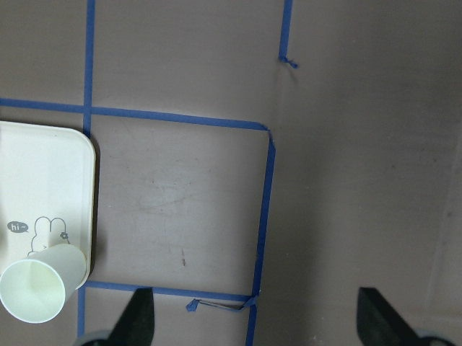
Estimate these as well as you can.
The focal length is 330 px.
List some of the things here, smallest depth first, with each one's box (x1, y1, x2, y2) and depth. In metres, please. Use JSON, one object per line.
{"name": "white cup", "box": [0, 244, 86, 323], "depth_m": 0.427}
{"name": "white tray", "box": [0, 121, 95, 285], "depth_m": 0.441}

